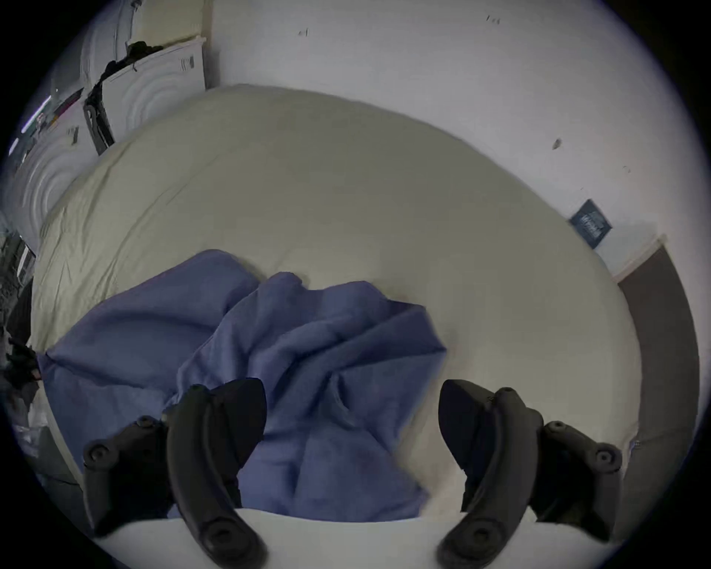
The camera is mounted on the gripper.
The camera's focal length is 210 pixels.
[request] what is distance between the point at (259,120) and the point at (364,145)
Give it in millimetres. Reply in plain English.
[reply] The point at (364,145) lies at a distance from the point at (259,120) of about 239 mm.
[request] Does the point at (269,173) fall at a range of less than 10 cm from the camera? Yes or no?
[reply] no
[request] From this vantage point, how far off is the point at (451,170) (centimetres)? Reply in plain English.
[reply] The point at (451,170) has a depth from the camera of 33.1 cm.
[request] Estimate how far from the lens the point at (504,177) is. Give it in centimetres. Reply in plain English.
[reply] Measured from the camera, the point at (504,177) is 42.0 cm away.
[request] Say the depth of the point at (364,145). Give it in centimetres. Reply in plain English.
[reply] The range from the camera to the point at (364,145) is 31.1 cm.
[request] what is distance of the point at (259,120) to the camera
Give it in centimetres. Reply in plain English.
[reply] The estimated depth of the point at (259,120) from the camera is 32.1 cm.
